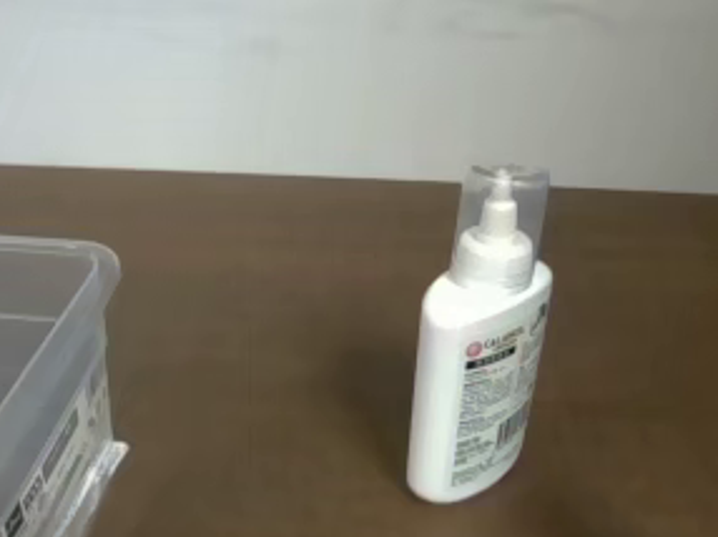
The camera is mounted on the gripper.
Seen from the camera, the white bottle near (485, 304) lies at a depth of 11.4 inches.
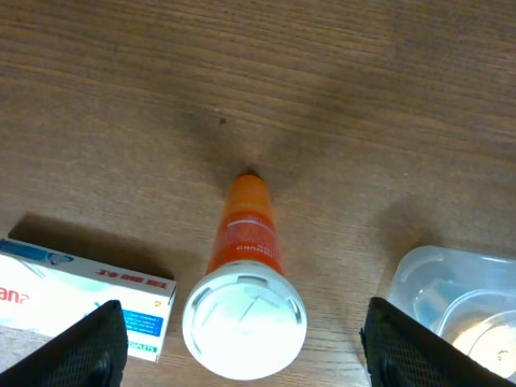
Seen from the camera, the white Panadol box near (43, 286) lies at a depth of 8.5 inches.
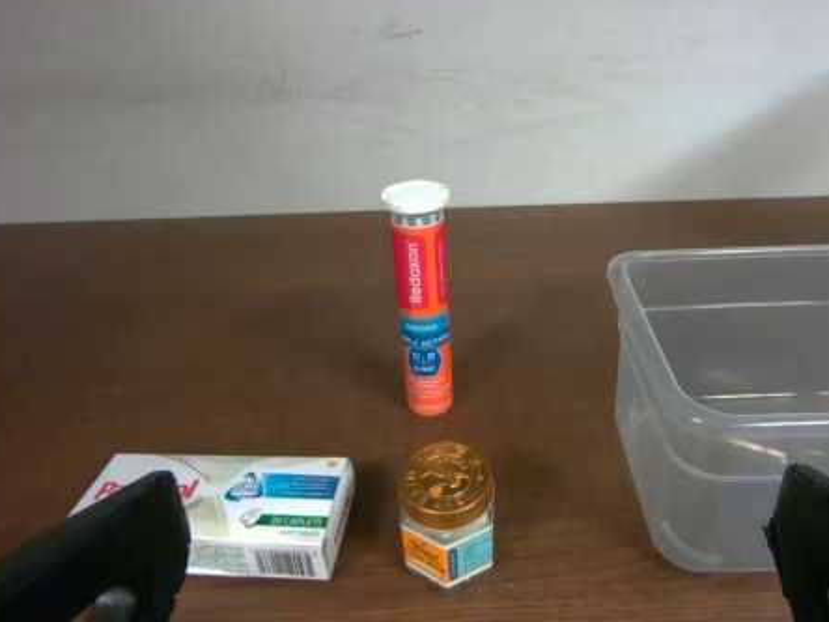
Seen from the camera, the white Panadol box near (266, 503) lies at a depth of 10.5 inches.
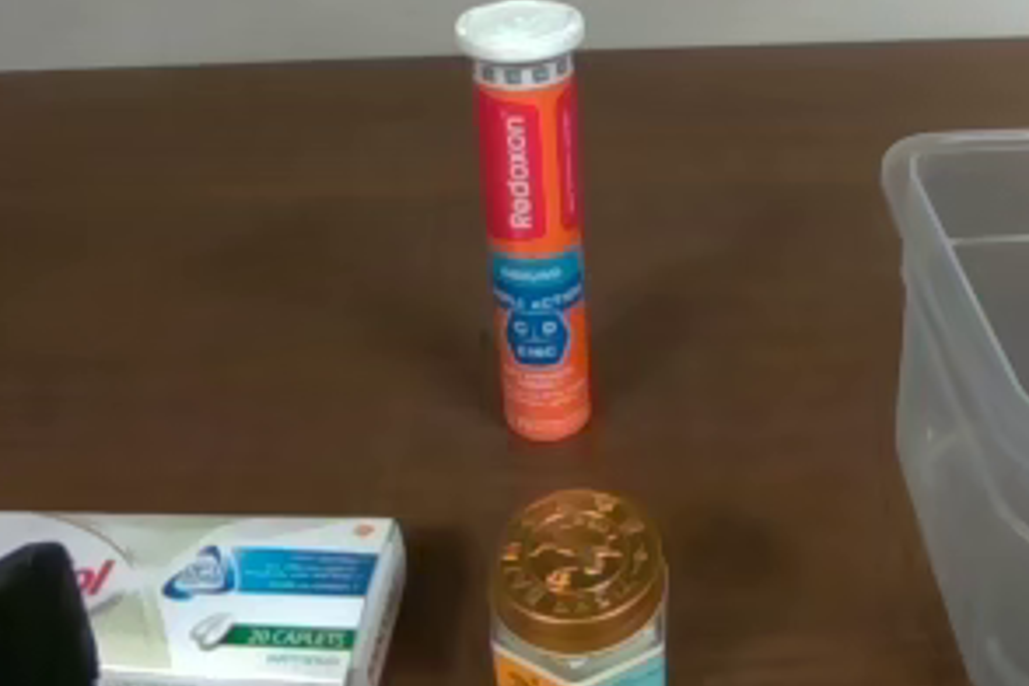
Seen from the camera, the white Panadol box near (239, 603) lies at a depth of 10.5 inches.
